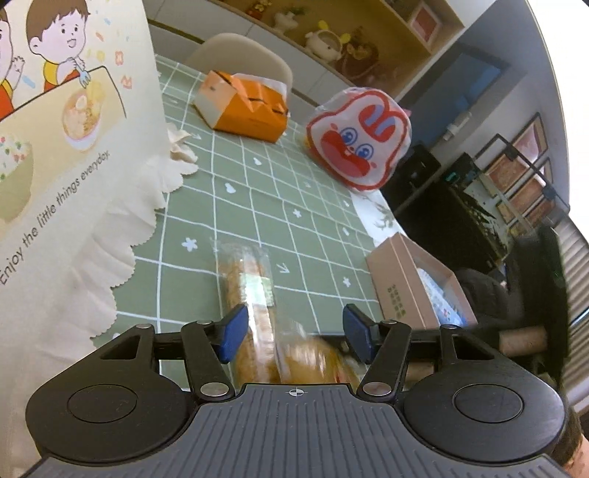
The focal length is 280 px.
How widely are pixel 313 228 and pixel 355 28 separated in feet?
4.753

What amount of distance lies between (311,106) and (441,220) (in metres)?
1.459

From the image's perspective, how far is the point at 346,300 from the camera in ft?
1.022

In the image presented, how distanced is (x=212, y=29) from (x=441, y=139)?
6.924 ft

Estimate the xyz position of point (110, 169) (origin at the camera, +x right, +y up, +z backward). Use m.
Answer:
(-0.128, 0.051, -0.157)

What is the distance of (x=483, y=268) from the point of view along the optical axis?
1.642 m

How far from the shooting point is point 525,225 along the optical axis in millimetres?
1699

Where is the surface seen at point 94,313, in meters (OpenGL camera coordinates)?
(-0.121, -0.043, -0.131)

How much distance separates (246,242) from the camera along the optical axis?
268 millimetres

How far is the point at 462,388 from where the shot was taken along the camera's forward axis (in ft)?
0.175

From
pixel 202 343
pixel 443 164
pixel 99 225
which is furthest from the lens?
pixel 443 164

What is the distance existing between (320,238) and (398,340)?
0.284m

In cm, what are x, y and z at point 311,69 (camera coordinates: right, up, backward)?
(8.2, 81.8, -112.0)

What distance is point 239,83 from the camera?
0.361 metres

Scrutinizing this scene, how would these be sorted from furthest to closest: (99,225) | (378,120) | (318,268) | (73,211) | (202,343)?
(378,120) > (318,268) > (99,225) > (73,211) > (202,343)

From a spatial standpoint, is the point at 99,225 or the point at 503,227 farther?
the point at 503,227

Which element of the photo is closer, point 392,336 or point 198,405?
point 198,405

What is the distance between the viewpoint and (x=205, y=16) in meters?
0.830

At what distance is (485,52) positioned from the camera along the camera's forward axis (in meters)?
1.775

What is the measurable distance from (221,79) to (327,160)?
27.7cm

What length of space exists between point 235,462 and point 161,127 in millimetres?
278

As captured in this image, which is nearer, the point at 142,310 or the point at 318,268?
the point at 142,310

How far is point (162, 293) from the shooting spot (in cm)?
17.8
